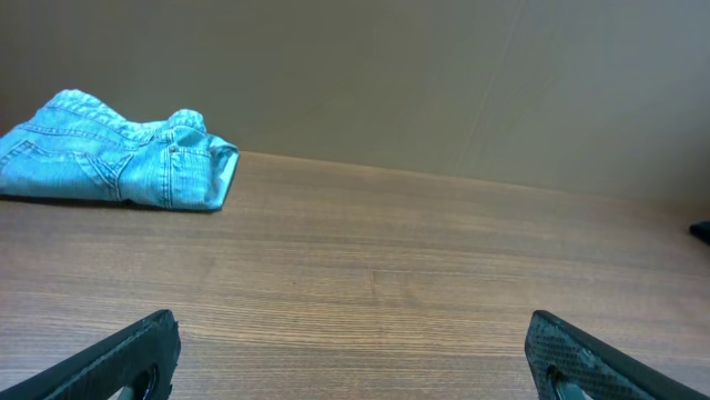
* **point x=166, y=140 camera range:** 45.0 centimetres.
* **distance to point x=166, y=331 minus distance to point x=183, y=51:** -41.8 centimetres.
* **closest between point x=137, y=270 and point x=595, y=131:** Point x=137, y=270.
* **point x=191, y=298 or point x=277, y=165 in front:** Point x=191, y=298.
